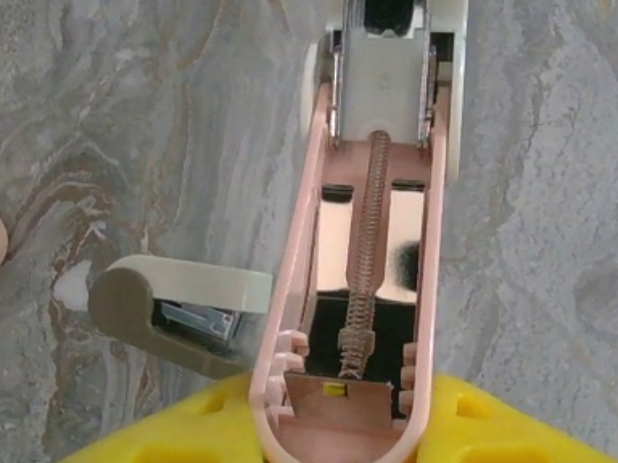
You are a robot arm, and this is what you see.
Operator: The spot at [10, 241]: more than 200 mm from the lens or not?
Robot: Yes.
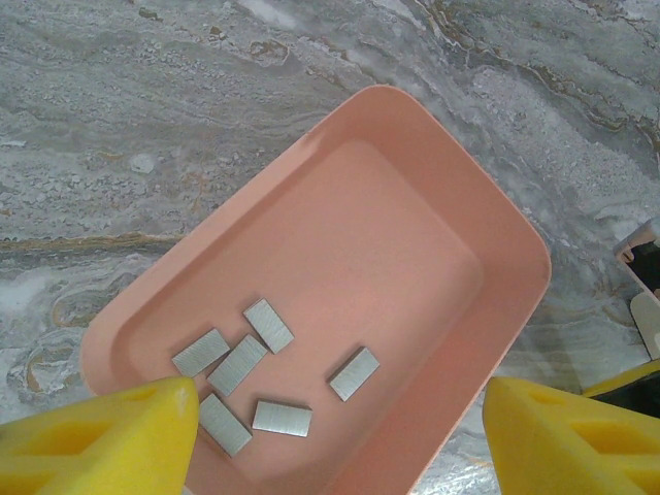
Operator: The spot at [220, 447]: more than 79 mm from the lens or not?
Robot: Yes.
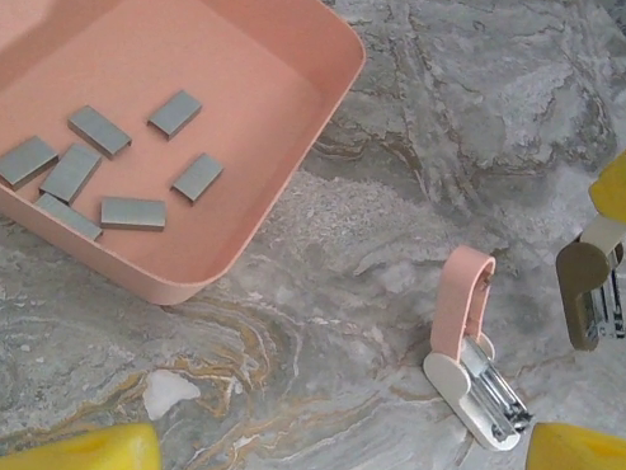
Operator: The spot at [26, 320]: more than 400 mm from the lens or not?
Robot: No.
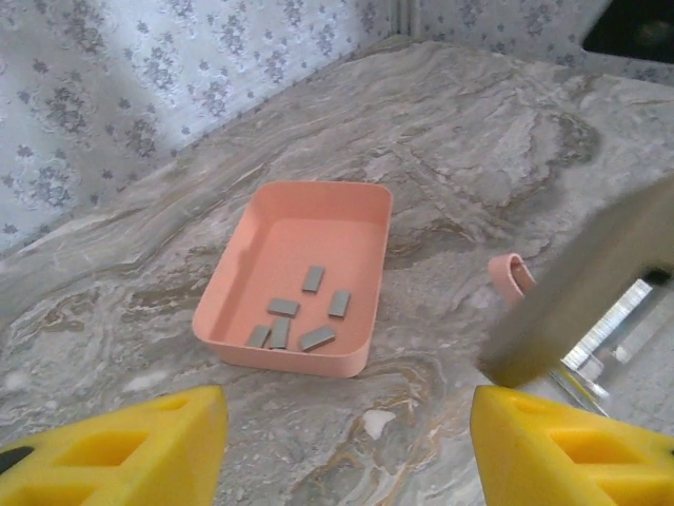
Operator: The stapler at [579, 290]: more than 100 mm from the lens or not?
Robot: No.
